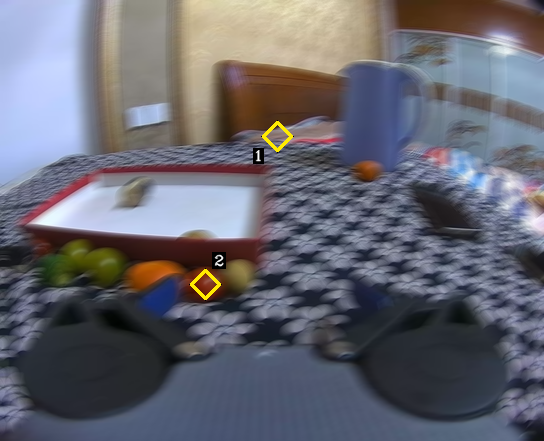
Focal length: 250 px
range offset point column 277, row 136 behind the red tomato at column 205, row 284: 1.025 m
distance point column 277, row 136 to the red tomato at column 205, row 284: 1.120 m
